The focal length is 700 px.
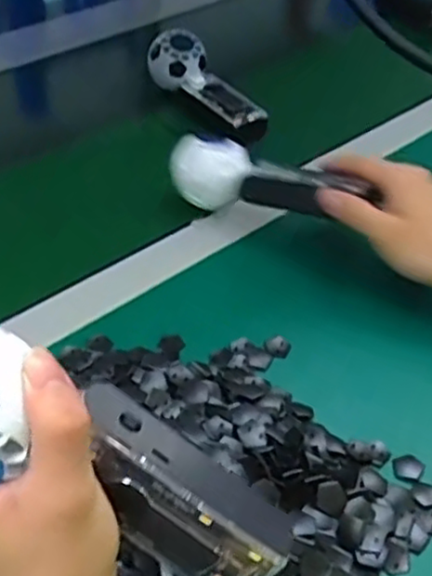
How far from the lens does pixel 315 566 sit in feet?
1.264

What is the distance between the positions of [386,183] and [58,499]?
0.383 meters

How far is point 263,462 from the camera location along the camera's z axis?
41.9 centimetres

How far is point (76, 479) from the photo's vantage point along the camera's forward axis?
24.4 centimetres

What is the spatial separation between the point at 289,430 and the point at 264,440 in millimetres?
22

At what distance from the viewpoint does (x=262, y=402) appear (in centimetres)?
46.7

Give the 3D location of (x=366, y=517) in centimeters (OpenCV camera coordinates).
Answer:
(8.8, 13.5, 41.8)

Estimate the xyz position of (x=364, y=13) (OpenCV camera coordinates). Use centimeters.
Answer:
(5.7, -10.5, 27.3)

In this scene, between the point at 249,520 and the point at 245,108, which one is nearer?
the point at 249,520

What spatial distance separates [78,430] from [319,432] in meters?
0.251

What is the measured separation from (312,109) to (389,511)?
0.869m

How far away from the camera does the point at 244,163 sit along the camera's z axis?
0.596m

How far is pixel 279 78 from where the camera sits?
113.9 centimetres

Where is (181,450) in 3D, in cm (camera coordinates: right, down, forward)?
(-1.4, 6.6, 28.5)

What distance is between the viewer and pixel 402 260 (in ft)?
1.716

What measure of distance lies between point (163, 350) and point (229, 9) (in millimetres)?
717

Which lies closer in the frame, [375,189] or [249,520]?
[249,520]

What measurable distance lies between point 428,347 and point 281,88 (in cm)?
72.1

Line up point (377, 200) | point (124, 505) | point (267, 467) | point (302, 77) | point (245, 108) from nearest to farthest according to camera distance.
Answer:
1. point (124, 505)
2. point (267, 467)
3. point (377, 200)
4. point (245, 108)
5. point (302, 77)

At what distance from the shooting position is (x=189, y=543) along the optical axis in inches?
10.99

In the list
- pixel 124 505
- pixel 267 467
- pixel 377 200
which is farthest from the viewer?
pixel 377 200

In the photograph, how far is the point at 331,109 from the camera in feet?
3.804

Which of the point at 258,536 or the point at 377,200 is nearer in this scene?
the point at 258,536
